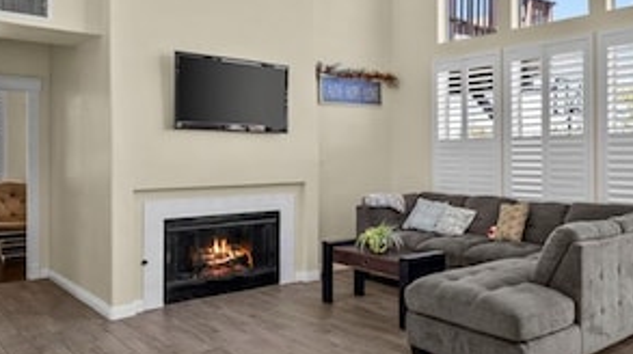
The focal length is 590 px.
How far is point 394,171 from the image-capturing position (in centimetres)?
674

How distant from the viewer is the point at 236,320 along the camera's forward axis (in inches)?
186

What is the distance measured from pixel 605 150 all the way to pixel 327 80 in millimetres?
2892

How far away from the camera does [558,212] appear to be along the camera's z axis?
15.5ft

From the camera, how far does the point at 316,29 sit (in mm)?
6153

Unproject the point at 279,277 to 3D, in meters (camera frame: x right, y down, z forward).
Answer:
(-0.29, 0.95, 5.91)

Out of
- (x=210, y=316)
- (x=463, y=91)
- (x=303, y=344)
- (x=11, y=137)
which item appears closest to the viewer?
(x=303, y=344)

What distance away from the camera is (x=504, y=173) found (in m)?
5.47

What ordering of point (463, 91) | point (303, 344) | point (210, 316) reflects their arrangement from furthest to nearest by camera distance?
point (463, 91) > point (210, 316) > point (303, 344)

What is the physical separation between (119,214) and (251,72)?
64.0 inches

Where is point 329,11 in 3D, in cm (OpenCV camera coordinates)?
(18, -174, 625)

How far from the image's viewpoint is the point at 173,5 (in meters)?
5.22

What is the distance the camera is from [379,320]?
14.8 feet

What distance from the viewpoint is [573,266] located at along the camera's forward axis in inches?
125

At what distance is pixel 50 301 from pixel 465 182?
151 inches

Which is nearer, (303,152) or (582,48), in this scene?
(582,48)

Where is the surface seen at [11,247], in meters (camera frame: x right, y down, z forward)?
(-3.39, 0.79, 7.75)

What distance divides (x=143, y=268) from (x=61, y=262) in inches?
56.2

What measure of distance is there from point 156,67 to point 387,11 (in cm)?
278

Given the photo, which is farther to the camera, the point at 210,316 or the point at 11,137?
the point at 11,137

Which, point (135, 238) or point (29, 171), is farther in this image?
point (29, 171)

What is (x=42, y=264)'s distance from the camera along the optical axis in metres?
6.59

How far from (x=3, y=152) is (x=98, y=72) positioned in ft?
13.8
